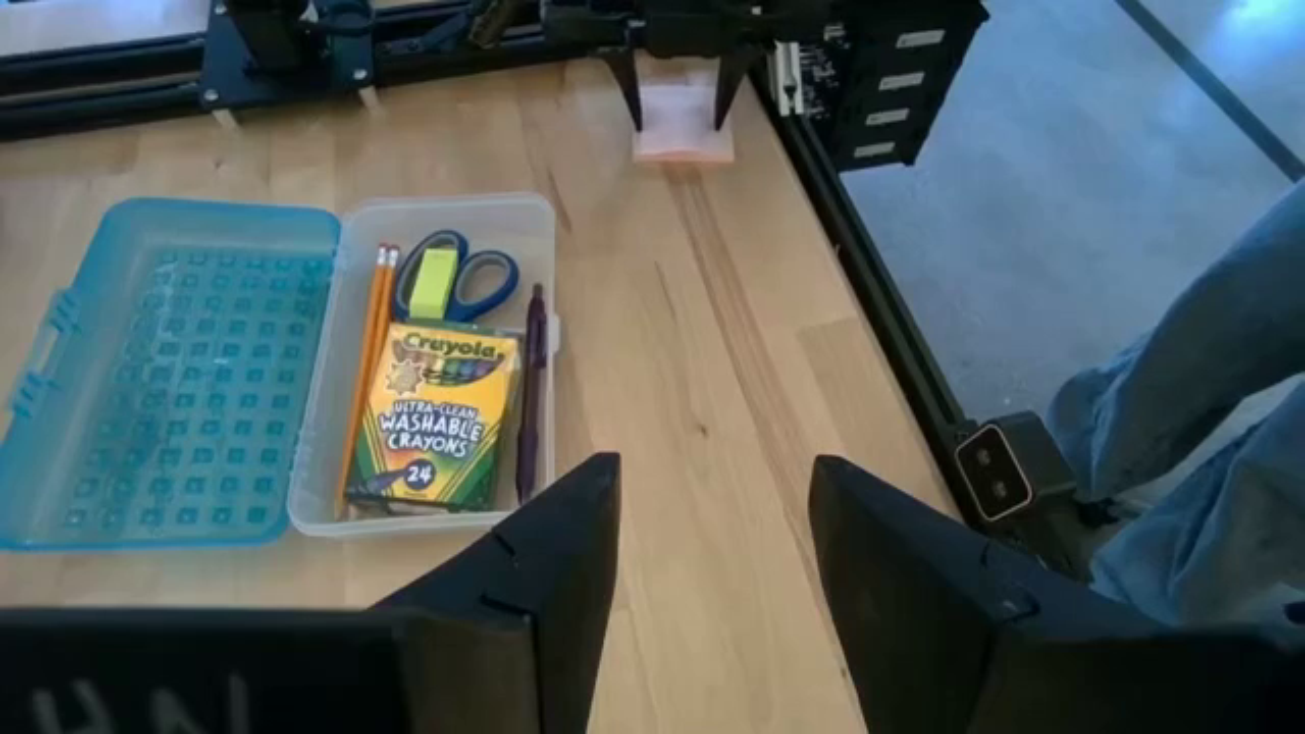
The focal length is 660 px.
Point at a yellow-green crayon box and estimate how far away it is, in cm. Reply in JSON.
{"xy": [433, 427], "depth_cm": 34.4}
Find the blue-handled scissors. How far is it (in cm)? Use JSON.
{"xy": [463, 308], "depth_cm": 41.1}
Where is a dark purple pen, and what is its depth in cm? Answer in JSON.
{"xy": [537, 317], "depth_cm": 39.7}
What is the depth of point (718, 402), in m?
0.396
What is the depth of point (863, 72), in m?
0.622
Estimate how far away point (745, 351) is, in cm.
41.4
